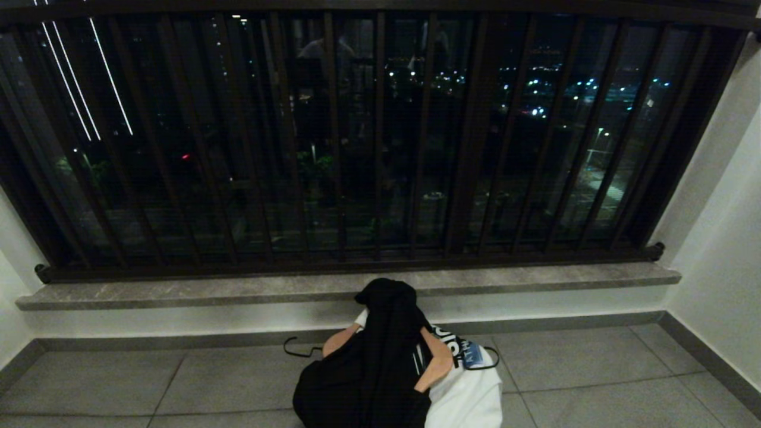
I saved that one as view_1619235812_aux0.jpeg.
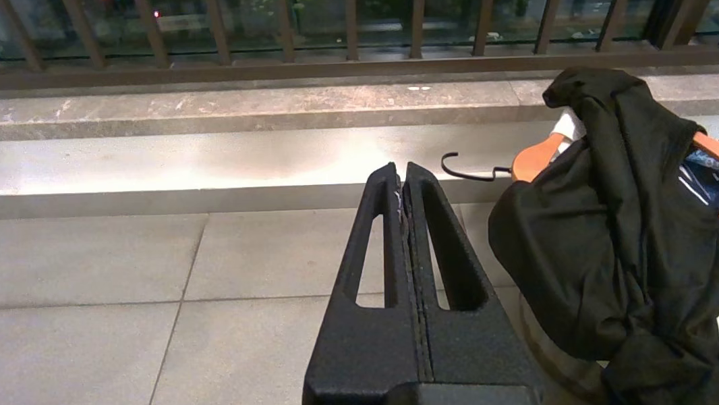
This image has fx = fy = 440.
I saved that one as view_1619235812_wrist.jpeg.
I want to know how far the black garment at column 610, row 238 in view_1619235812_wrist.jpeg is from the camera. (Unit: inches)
20.2 in
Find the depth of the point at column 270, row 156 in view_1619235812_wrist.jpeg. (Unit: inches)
36.7 in
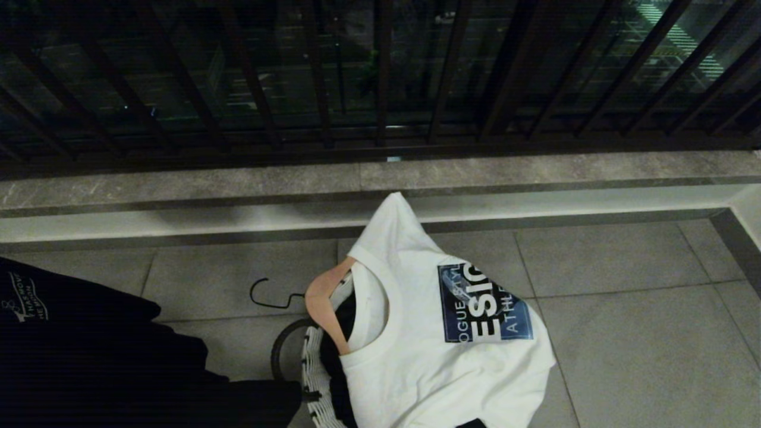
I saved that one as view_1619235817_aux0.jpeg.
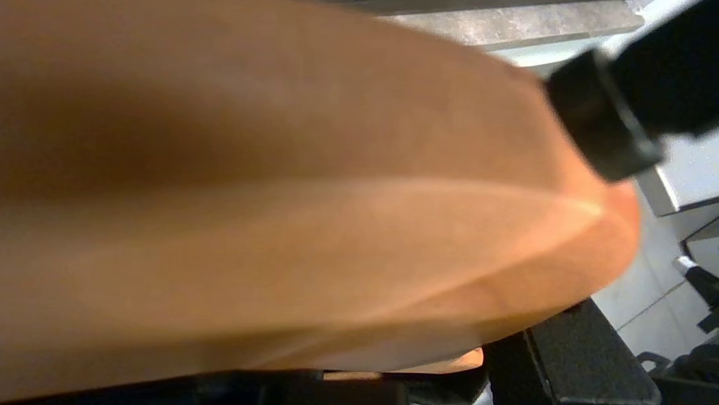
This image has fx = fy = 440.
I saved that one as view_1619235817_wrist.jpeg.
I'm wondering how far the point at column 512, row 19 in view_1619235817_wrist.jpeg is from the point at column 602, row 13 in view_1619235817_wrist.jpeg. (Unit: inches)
14.3 in
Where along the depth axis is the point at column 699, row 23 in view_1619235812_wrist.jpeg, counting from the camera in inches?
34.5 in
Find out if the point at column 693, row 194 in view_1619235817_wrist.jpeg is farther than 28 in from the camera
Yes
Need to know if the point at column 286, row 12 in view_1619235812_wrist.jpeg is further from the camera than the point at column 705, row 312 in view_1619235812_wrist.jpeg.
Yes
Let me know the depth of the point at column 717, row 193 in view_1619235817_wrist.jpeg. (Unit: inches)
52.1 in
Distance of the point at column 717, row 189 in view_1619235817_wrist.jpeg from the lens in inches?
52.0 in
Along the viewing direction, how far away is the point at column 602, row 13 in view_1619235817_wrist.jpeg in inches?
48.8 in
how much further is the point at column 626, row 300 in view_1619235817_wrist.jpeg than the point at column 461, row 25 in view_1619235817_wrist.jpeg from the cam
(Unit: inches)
14.6 in
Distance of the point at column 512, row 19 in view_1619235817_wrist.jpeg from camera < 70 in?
Yes
